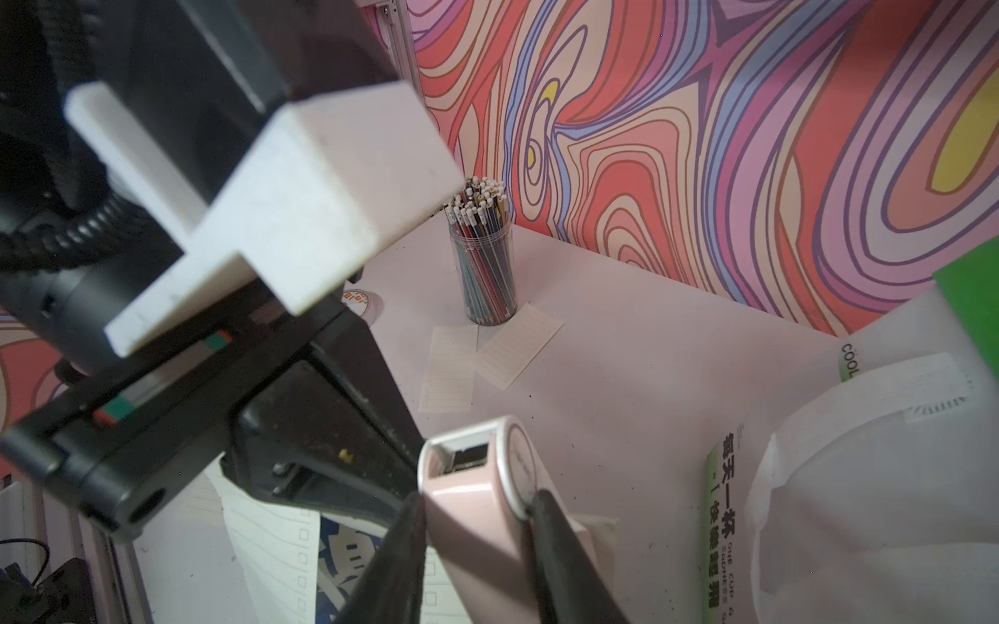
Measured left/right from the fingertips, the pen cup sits 0.2 cm to the left.
